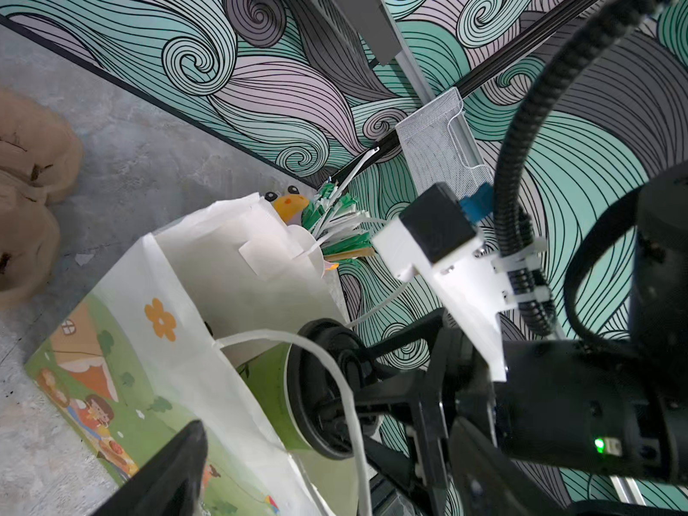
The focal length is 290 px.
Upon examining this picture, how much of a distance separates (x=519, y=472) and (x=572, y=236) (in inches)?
26.34

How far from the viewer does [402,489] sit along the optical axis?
14.7 centimetres

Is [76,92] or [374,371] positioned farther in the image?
[76,92]

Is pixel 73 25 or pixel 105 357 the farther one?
pixel 73 25

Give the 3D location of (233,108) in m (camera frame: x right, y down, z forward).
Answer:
(-0.245, -0.307, 0.634)

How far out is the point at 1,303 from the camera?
0.753 ft

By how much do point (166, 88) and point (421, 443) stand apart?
68.5 cm

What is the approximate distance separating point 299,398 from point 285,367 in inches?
0.82

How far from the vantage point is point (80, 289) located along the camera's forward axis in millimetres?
326

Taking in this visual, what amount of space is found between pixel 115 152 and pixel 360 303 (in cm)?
63.4

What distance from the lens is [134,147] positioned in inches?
17.98

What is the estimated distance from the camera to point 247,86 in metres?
0.603

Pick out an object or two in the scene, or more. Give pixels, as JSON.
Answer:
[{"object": "lidded cup", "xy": [269, 397]}]

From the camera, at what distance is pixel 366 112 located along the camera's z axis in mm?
758

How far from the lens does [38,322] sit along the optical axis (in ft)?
0.939

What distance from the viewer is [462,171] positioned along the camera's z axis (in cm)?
63.8

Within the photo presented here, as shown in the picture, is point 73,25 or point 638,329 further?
point 73,25

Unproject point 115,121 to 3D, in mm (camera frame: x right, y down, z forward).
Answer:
(-366, -204, 447)
